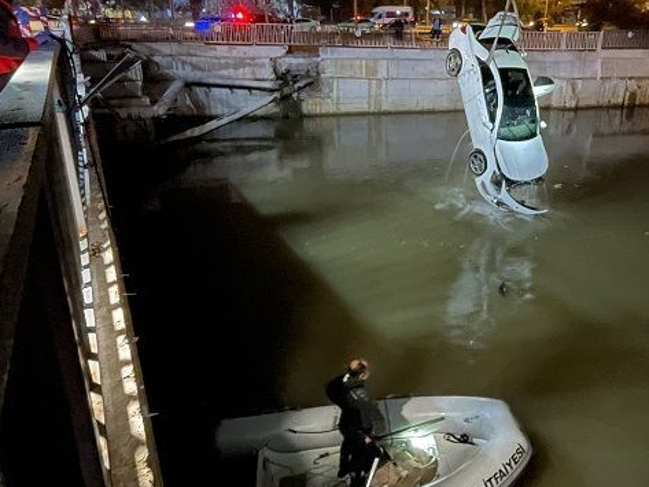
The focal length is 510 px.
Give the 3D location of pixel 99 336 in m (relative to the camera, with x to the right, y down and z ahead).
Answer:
(-1.94, 0.78, 5.20)

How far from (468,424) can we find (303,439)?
89.4 inches

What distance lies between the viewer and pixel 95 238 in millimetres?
6624

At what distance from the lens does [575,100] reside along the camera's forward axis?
2723 centimetres

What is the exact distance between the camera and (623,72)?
2659 centimetres

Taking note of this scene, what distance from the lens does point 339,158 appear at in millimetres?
21771

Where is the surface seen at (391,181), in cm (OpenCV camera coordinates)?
(263, -238, 1920)

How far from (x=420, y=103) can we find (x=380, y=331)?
18828 millimetres

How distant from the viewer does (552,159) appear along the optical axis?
21323 millimetres

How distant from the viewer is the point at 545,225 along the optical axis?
50.9 ft

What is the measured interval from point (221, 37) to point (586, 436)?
22.8m

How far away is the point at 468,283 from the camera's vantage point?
41.5 feet

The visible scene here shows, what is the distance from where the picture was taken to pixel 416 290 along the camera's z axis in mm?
12427

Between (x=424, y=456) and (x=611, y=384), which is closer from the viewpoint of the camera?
(x=424, y=456)

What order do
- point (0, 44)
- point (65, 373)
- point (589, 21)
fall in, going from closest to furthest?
point (65, 373)
point (0, 44)
point (589, 21)

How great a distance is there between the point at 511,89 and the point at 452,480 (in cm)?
895

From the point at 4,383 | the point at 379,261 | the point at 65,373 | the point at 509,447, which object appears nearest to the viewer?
the point at 4,383

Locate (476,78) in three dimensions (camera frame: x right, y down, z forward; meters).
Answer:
(3.84, -4.13, 12.02)

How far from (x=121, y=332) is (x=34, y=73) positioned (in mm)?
2419

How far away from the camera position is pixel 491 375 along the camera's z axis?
9.53m

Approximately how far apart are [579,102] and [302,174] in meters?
18.1

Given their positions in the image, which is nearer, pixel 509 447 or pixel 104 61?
pixel 509 447
